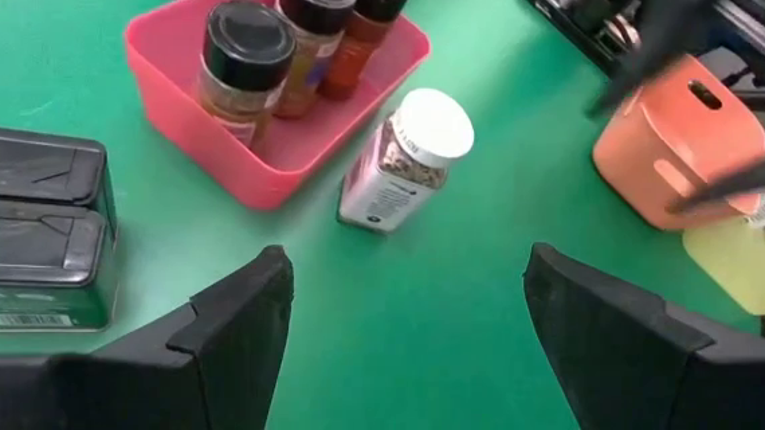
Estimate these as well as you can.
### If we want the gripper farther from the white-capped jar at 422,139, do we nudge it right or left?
Left

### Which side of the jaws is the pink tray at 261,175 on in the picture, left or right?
Left

